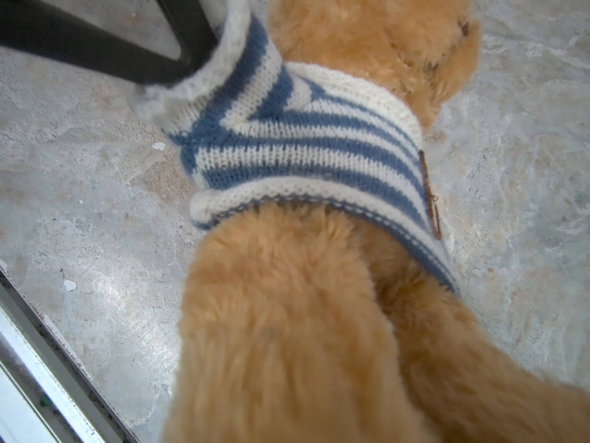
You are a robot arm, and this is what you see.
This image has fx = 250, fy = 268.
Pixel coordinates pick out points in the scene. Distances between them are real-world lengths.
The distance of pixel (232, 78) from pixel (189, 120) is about 1.8 centimeters.
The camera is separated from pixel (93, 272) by 16.2 centimeters.
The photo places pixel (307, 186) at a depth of 7.3 centimeters.
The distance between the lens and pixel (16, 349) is 14.2 centimeters.
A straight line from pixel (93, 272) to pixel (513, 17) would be 45.4 centimeters long.
